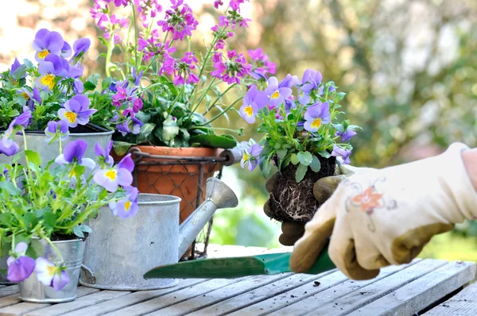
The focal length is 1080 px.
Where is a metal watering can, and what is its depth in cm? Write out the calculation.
Pixel: (146, 240)
Opposite edges: (79, 278), (232, 190)
Size in pixels = sqrt((232 - 79)**2 + (278 - 190)**2) = 177 px
True size ~ 19.0 cm
Depth = focal length * true size / size in pixels = 1080 * 19.0 / 177 = 115.9 cm
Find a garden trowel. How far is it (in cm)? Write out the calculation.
Pixel: (236, 266)
Opposite edges: (144, 275), (330, 261)
Size in pixels = sqrt((330 - 144)**2 + (275 - 261)**2) = 187 px
True size ~ 19.0 cm
Depth = focal length * true size / size in pixels = 1080 * 19.0 / 187 = 109.7 cm
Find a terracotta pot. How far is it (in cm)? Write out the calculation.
Pixel: (176, 175)
Opposite edges: (137, 171), (212, 175)
Size in pixels = sqrt((212 - 137)**2 + (175 - 171)**2) = 75 px
True size ~ 9.2 cm
Depth = focal length * true size / size in pixels = 1080 * 9.2 / 75 = 132.5 cm
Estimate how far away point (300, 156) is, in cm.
122.0
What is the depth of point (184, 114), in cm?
136.2
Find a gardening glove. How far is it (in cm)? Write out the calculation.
Pixel: (319, 194)
Opposite edges: (278, 237), (350, 166)
Size in pixels = sqrt((350 - 278)**2 + (237 - 166)**2) = 101 px
True size ~ 11.8 cm
Depth = focal length * true size / size in pixels = 1080 * 11.8 / 101 = 126.2 cm
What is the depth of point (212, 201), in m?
1.26
